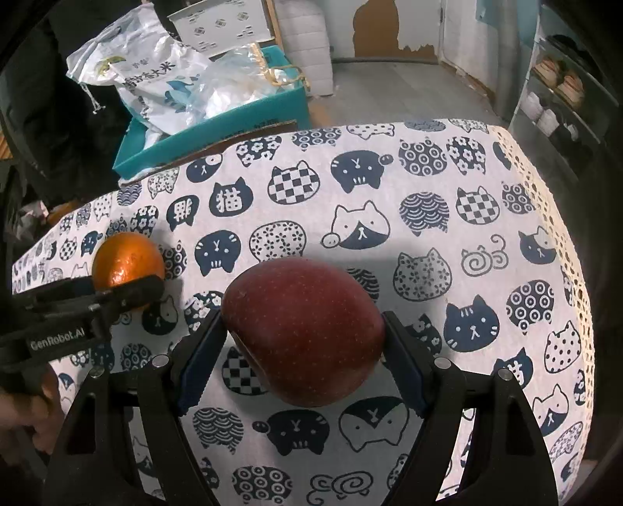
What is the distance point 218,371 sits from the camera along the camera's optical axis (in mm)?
144

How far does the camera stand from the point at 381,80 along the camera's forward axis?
0.93m

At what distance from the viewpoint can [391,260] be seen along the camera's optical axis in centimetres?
15.5

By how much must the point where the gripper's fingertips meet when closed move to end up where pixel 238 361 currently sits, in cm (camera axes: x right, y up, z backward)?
(-4.3, -3.7, -1.6)

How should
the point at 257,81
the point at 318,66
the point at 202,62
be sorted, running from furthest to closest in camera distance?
the point at 318,66 > the point at 202,62 > the point at 257,81

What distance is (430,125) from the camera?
17.2cm

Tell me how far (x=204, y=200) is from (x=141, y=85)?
32.5cm

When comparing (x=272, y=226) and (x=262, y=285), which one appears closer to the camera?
(x=262, y=285)

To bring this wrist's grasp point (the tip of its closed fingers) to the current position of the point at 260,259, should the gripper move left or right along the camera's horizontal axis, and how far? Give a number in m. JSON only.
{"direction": "left", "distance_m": 0.030}

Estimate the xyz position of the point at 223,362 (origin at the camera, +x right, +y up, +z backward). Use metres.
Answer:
(-0.053, -0.076, -0.146)

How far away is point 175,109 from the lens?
34.0 cm

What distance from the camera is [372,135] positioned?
0.17 meters

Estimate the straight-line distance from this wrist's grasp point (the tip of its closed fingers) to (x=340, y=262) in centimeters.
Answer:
5.1

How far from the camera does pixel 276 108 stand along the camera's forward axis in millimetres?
308

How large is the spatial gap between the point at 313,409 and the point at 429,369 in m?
0.09

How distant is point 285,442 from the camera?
0.12 metres

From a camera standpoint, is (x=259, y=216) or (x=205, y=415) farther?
(x=259, y=216)

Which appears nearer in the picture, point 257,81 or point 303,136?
point 303,136

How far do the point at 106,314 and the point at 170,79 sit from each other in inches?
17.59

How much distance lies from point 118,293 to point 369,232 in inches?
6.75

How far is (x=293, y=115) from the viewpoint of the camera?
326 millimetres

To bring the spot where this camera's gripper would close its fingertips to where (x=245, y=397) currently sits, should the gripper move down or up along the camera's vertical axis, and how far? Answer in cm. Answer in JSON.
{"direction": "down", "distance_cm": 5.9}

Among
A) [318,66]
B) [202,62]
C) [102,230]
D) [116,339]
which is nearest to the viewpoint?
[116,339]

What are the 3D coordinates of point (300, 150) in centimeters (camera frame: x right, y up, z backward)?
(-0.1, 8.2, -18.2)

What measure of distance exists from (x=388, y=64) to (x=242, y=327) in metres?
1.57

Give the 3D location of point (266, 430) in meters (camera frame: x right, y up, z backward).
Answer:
(-0.022, -0.114, -0.122)

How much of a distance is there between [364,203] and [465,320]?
0.11 meters
